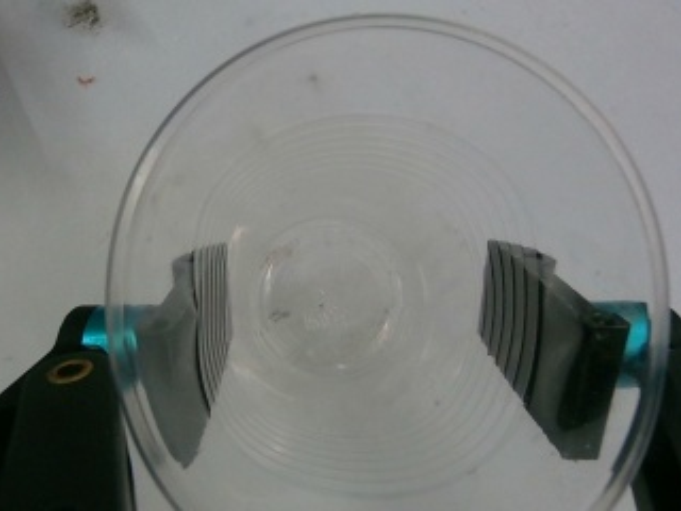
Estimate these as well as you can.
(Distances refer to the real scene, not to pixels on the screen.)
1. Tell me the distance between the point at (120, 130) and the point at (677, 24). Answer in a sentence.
The point at (120, 130) and the point at (677, 24) sit about 34.4 cm from each other.
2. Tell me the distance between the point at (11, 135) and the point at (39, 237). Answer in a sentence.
The point at (11, 135) and the point at (39, 237) sit about 7.1 cm from each other.
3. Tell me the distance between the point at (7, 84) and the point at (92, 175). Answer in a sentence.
The point at (7, 84) and the point at (92, 175) sit about 9.1 cm from each other.
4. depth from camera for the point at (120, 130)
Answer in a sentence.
From where the picture was taken, the point at (120, 130) is about 25.6 cm away.
